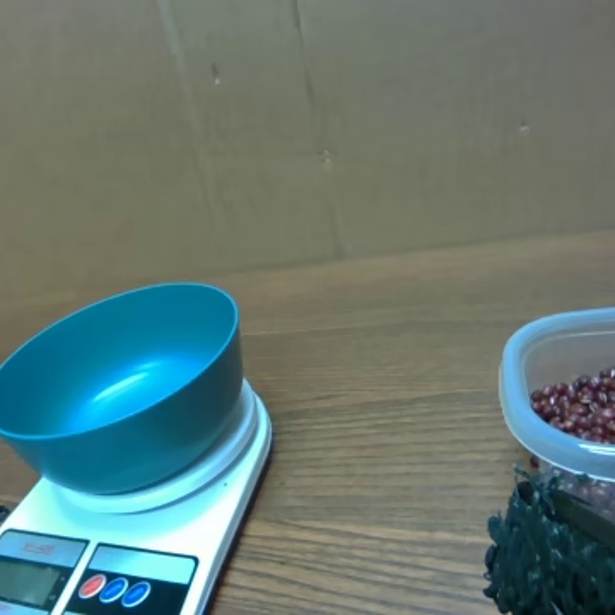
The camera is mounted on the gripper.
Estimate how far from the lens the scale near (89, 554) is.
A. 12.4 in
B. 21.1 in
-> A. 12.4 in
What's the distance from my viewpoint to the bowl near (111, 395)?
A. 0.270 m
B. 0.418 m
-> B. 0.418 m
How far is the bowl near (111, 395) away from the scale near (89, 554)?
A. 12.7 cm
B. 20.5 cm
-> A. 12.7 cm
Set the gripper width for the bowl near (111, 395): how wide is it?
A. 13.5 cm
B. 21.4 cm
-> A. 13.5 cm
